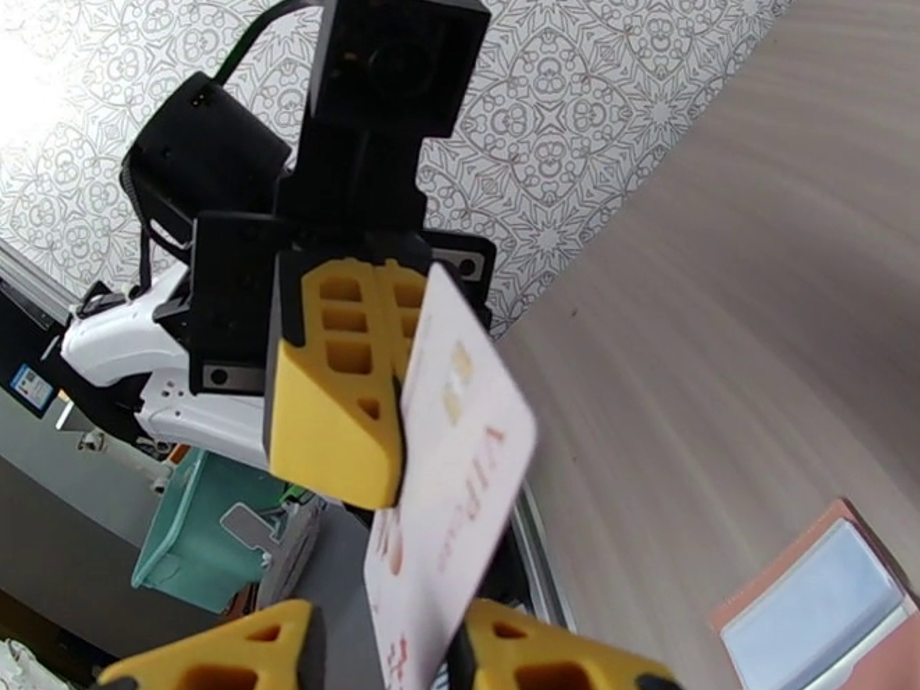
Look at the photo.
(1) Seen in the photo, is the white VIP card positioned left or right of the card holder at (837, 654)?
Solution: Left
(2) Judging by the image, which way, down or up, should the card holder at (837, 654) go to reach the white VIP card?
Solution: Up
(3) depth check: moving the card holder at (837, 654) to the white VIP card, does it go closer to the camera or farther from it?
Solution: Closer
